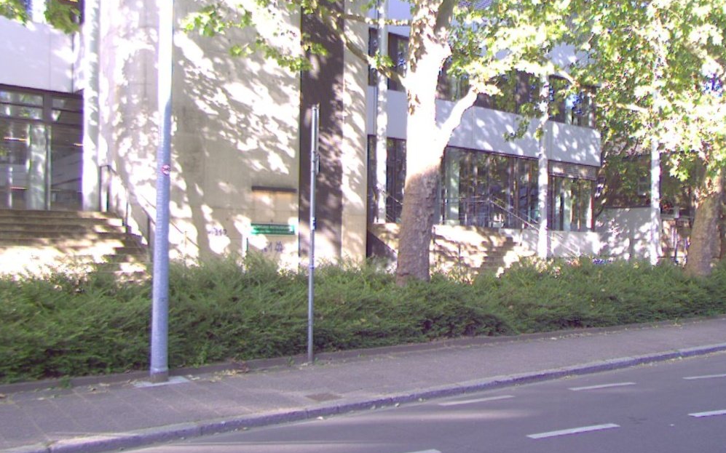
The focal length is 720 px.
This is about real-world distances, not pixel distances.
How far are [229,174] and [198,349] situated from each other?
370 inches

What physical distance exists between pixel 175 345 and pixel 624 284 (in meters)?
9.58

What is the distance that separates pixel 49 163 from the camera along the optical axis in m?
20.9

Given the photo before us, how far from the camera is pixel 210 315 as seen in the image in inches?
363

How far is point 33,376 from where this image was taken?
7.60 meters

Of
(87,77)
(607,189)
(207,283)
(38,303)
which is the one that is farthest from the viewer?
(607,189)

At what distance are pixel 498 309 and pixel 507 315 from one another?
291 mm

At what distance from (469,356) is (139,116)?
10497 mm

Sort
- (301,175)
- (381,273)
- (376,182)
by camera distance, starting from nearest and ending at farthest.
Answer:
1. (381,273)
2. (301,175)
3. (376,182)

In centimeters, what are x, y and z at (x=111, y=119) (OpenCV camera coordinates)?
(-583, -239, 1737)

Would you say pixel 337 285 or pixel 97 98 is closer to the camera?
pixel 337 285

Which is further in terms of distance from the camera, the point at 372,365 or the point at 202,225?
the point at 202,225

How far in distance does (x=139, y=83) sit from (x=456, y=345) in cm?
1029

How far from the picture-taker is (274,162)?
18359 mm

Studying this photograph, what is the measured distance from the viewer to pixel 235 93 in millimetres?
17742

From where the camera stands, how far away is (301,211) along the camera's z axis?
18784 millimetres

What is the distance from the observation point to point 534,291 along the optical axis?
1294cm

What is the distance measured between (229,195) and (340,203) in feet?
10.4

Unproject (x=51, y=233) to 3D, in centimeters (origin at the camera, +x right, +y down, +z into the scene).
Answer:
(-627, 14, 1508)

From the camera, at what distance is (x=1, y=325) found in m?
7.83

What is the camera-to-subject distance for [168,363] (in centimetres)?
826

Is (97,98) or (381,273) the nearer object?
(381,273)

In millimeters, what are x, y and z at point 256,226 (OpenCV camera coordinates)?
(-2592, 11, 18012)
